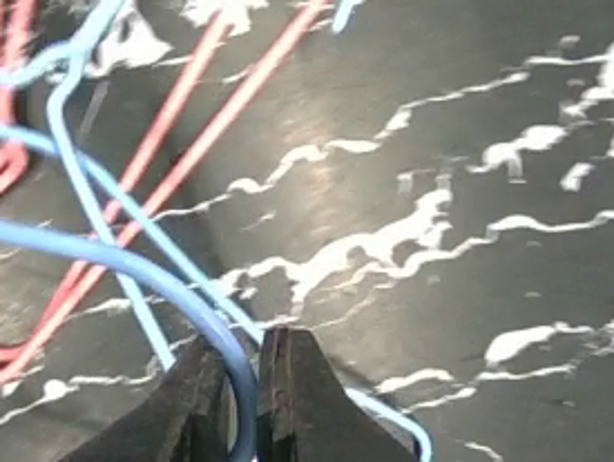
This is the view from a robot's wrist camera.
How far is point (x=485, y=81) away from point (x=50, y=123)?
(a) 28.9 centimeters (b) 15.1 centimeters
(b)
what is distance between point (x=528, y=311) and point (x=228, y=63)
(a) 8.4 centimeters (b) 23.3 centimeters (c) 14.0 centimeters
(c)
How much distance separates the camera from point (x=39, y=367)?
(a) 30.4 centimeters (b) 50.6 centimeters
(a)
how far between point (x=121, y=157) and point (x=237, y=224)
(a) 2.1 centimeters (b) 1.0 centimeters (c) 4.6 centimeters (d) 0.4 centimeters
(c)
Report the depth value at point (x=228, y=63).
(a) 29.9 centimeters (b) 14.7 centimeters
(a)
What distance is point (x=121, y=157) from the camera at?
(a) 65.2 centimeters (b) 29.9 centimeters (c) 44.1 centimeters (d) 96.2 centimeters
(b)
Let me know the depth of point (x=528, y=311).
(a) 32.3 centimeters (b) 16.5 centimeters
(a)
